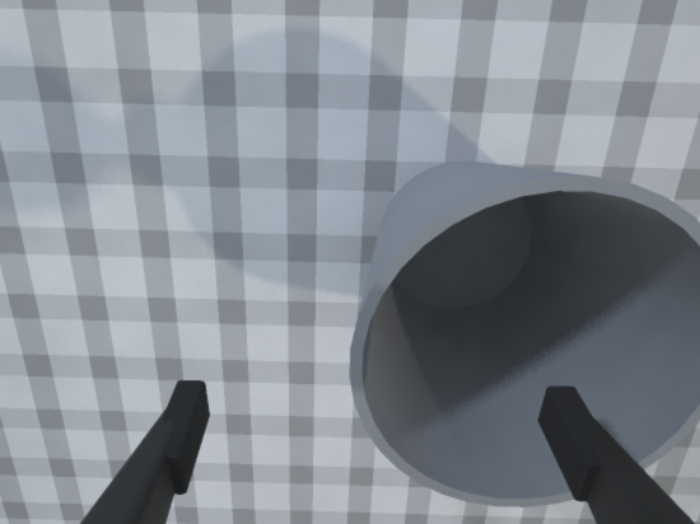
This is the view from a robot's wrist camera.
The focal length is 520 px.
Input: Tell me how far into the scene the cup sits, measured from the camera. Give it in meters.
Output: 0.186 m.
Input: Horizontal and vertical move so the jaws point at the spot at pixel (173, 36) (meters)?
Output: Left 0.066 m and up 0.071 m.
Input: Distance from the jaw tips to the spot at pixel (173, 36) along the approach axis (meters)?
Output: 0.104 m.
